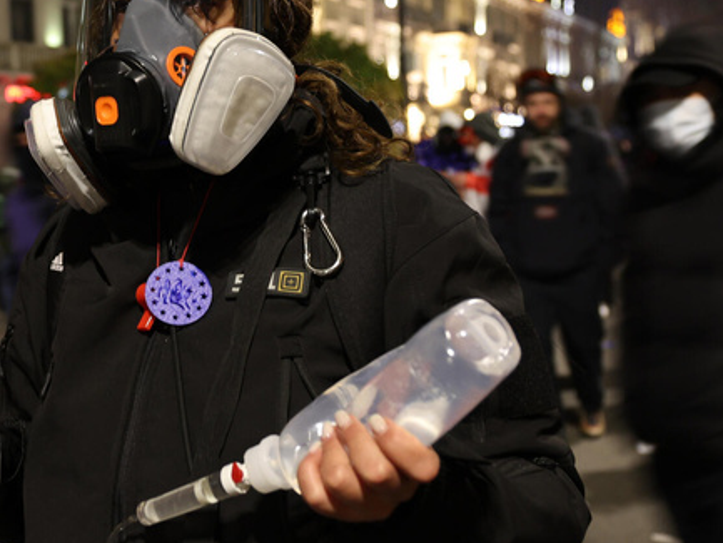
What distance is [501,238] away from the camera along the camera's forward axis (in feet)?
22.2

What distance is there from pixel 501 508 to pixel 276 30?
795mm

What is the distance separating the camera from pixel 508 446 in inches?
52.6

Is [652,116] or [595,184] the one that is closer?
[652,116]

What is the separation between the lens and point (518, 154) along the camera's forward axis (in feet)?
22.4

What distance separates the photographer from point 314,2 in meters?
1.72

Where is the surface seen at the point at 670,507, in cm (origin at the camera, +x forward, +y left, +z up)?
(291, -77, -60)

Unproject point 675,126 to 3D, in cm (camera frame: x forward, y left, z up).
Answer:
(308, -82, 38)

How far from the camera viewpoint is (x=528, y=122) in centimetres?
682

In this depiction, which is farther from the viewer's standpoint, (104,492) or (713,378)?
(713,378)

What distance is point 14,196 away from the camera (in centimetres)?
676

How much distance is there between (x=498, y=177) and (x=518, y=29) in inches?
2726

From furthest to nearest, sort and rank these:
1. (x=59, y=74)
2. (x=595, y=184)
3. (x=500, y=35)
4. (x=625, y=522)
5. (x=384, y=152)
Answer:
1. (x=500, y=35)
2. (x=59, y=74)
3. (x=595, y=184)
4. (x=625, y=522)
5. (x=384, y=152)

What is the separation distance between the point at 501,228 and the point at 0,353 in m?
5.29

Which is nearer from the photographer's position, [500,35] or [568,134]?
[568,134]

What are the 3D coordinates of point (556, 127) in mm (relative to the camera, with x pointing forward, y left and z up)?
(6873, -1151, 859)

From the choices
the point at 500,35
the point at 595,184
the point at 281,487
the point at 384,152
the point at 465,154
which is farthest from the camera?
the point at 500,35

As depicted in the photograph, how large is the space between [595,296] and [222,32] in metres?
5.59

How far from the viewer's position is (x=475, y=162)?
40.9 ft

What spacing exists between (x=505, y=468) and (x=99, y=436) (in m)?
0.51

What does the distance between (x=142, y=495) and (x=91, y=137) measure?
0.49 metres

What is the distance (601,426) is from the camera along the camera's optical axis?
23.9 feet

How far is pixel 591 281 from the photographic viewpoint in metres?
6.81
